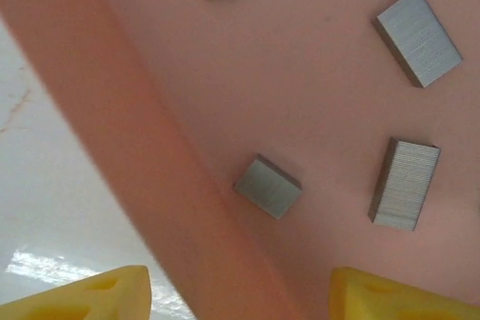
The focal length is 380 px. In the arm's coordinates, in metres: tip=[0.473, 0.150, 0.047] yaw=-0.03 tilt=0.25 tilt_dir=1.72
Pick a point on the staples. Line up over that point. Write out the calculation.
Staples: pixel (405, 183)
Going straight down, the gripper lands at: (241, 266)
Offset right in the picture: about 0.048 m
Offset up in the picture: about 0.019 m
Picture right, in the arm's axes = (cos(yaw), sin(yaw)) = (cos(-0.03), sin(-0.03)) = (1.000, -0.030)
Picture up, in the arm's axes = (-sin(yaw), cos(yaw)) = (0.030, 1.000)
Move = offset right * picture right + offset up * picture up = 0.048 * (1.000, -0.030) + 0.019 * (0.030, 1.000) = (0.049, 0.018) m
Goal = tip + move = (0.473, 0.150) + (0.049, 0.018) = (0.522, 0.168) m
Distance to move = sqrt(0.049^2 + 0.018^2) = 0.052 m
Lined up before the move (within 0.02 m)? 0.052 >= 0.02, so no
